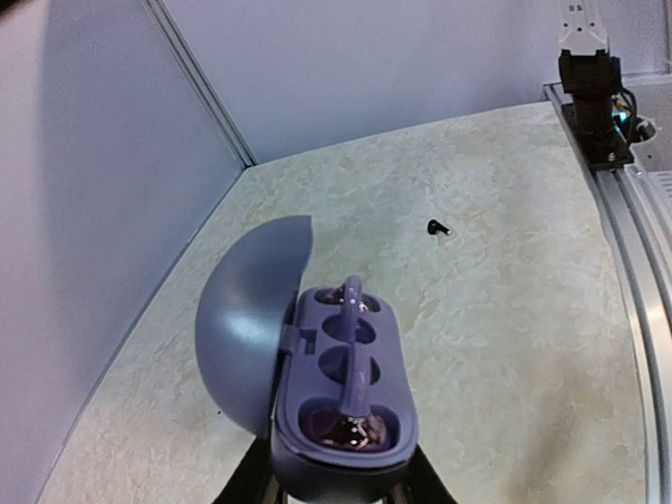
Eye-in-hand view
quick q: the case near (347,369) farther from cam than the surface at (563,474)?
No
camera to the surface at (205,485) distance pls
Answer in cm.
32.6 centimeters
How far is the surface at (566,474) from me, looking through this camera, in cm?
21.3 centimeters
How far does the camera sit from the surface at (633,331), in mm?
260 millimeters
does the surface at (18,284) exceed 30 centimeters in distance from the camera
Yes
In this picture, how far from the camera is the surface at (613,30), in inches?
19.3 inches
